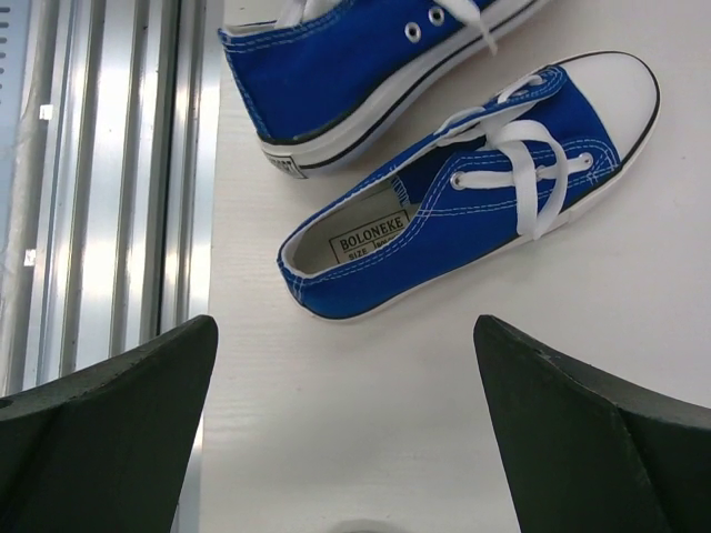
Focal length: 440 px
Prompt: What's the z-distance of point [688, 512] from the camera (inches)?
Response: 2.3 inches.

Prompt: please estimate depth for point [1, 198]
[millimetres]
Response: 276 millimetres.

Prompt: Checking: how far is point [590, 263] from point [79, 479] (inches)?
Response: 11.3 inches.

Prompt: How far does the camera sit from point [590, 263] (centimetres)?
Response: 27.8 centimetres.

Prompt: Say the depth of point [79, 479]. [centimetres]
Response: 7.5 centimetres.

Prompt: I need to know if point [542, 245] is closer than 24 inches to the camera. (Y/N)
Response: Y.

